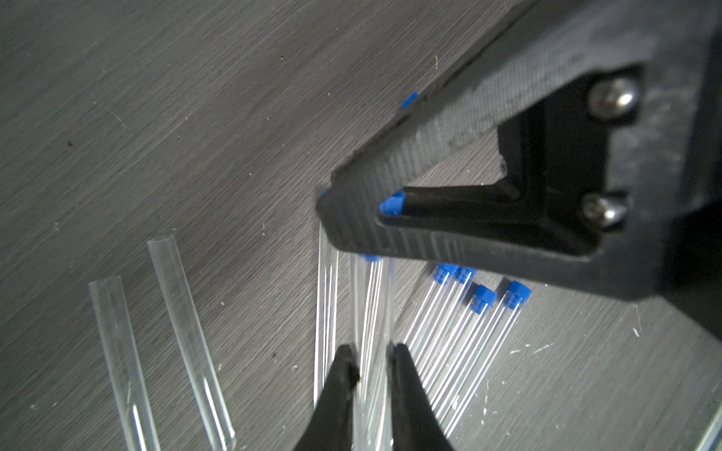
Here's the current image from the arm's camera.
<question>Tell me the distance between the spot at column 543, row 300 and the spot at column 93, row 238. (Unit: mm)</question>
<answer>362mm</answer>
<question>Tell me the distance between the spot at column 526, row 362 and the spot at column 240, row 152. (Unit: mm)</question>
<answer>292mm</answer>
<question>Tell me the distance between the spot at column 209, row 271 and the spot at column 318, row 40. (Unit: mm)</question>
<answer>198mm</answer>
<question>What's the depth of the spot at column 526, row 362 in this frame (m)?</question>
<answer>0.22m</answer>
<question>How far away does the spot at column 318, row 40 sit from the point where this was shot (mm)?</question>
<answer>216mm</answer>
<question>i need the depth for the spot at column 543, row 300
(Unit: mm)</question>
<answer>224mm</answer>
